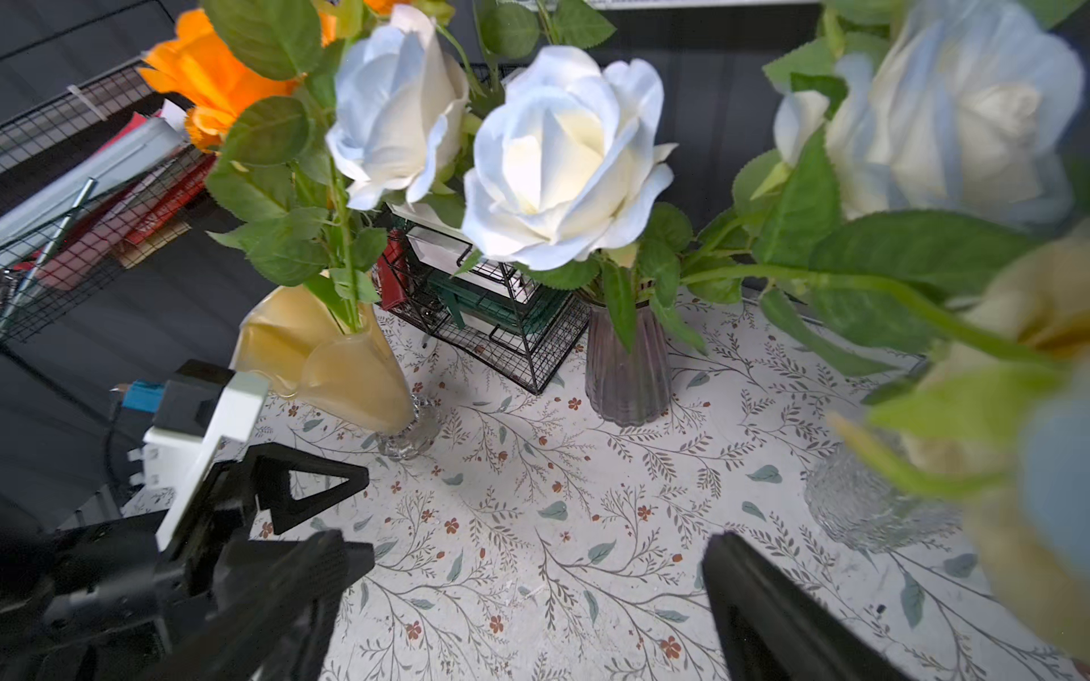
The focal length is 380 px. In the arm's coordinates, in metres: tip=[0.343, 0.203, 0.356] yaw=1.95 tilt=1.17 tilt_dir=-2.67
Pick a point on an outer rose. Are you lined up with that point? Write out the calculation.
Outer rose: pixel (569, 176)
Going straight down, the gripper lands at: (607, 643)
Gap right in the picture ≈ 0.019 m, after correcting for the viewing angle (in raw pixels, the point is left of the landing spot)
Gap up in the picture ≈ 0.111 m
Picture right, in the arm's axes = (cos(yaw), sin(yaw)) = (cos(1.95), sin(1.95)) = (-0.370, 0.929)
Picture up, in the arm's axes = (-sin(yaw), cos(yaw)) = (-0.929, -0.370)
Move = gap right × picture right + gap up × picture up = 0.019 × (-0.370, 0.929) + 0.111 × (-0.929, -0.370) = (-0.110, -0.023) m
New position = tip + move = (0.343, 0.203) + (-0.110, -0.023) = (0.233, 0.180) m
Length of the move = √((-0.110)² + (-0.023)²) = 0.112 m
Lined up (within 0.02 m)? 0.112 ≥ 0.02, so no
